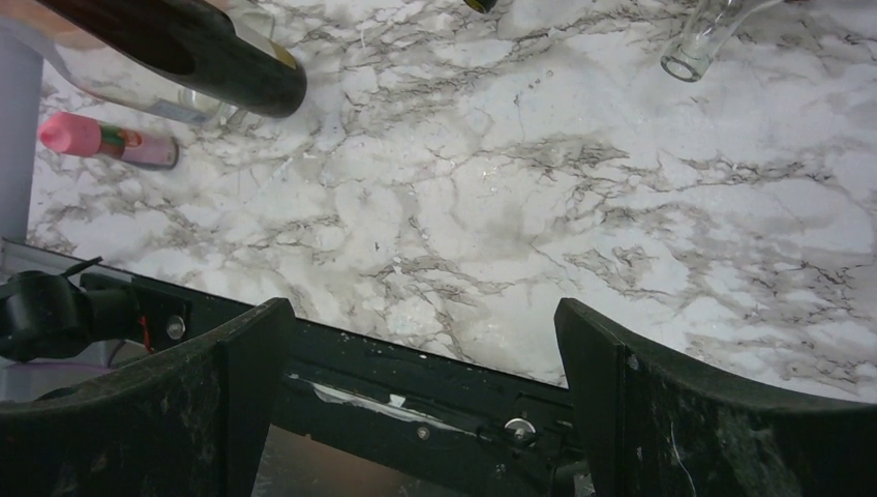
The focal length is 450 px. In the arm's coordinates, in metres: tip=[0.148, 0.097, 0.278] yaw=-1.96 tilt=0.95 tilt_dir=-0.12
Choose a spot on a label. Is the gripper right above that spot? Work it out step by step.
Label: at (165, 109)
Going straight down, the gripper lands at: (540, 279)
Offset right in the image: about -0.362 m
Offset up in the image: about 0.174 m
Image right, in the arm's axes = (cos(yaw), sin(yaw)) = (cos(-1.96), sin(-1.96)) = (-0.379, -0.925)
Image up, in the arm's axes = (-sin(yaw), cos(yaw)) = (0.925, -0.379)
Move = offset right * image right + offset up * image up = -0.362 * (-0.379, -0.925) + 0.174 * (0.925, -0.379) = (0.298, 0.269) m
Goal = tip + move = (0.148, 0.097) + (0.298, 0.269) = (0.446, 0.366) m
Length of the move = sqrt(0.298^2 + 0.269^2) = 0.401 m
Lined up (within 0.02 m)? 0.401 >= 0.02, so no
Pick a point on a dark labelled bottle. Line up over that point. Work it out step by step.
Dark labelled bottle: at (178, 36)
Going straight down, the gripper lands at: (540, 279)
Offset right in the image: about -0.260 m
Offset up in the image: about 0.197 m
Image right, in the arm's axes = (cos(yaw), sin(yaw)) = (cos(-1.96), sin(-1.96)) = (-0.379, -0.925)
Image up, in the arm's axes = (-sin(yaw), cos(yaw)) = (0.925, -0.379)
Move = offset right * image right + offset up * image up = -0.260 * (-0.379, -0.925) + 0.197 * (0.925, -0.379) = (0.281, 0.166) m
Goal = tip + move = (0.148, 0.097) + (0.281, 0.166) = (0.429, 0.263) m
Length of the move = sqrt(0.281^2 + 0.166^2) = 0.326 m
Lined up before the move (within 0.02 m)? 0.326 >= 0.02, so no
